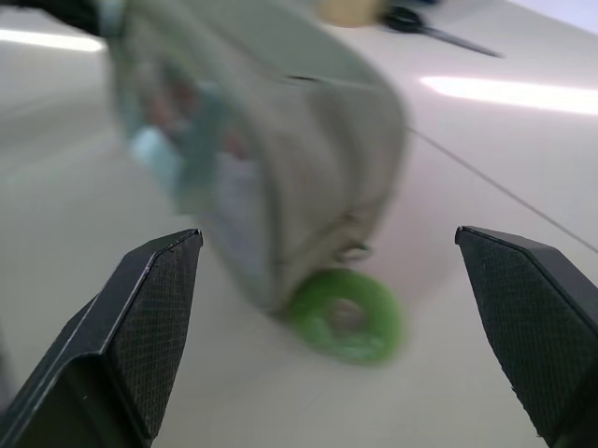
Based on this photo, what's the distance between the surface at (132,256) and the keychain at (347,315), in inches? A rough figure will do. Answer in JSON.
Answer: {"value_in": 7}
Based on this photo, what's the distance between the surface at (167,248) and the surface at (566,408), in inches? A rough figure will do. Answer in JSON.
Answer: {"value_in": 3}
Based on this photo, what's the distance between the surface at (573,357) and the surface at (429,27), in inches? A rough figure will do. Answer in JSON.
Answer: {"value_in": 24}
Which has the larger depth value, the surface at (167,248) or the keychain at (347,315)? Answer in JSON.
Answer: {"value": "keychain at (347,315)"}
What is the distance between the camera and the surface at (132,256), in inches? A rough figure will do. Answer in JSON.
Answer: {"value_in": 3}
Depth of the surface at (429,27) from the viewer, in inches? A rough figure will do. Answer in JSON.
Answer: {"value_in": 22}
Tell me the distance from the viewpoint to the surface at (130,280). (in inches) A rough figure will do. Answer in JSON.
Answer: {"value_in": 3}
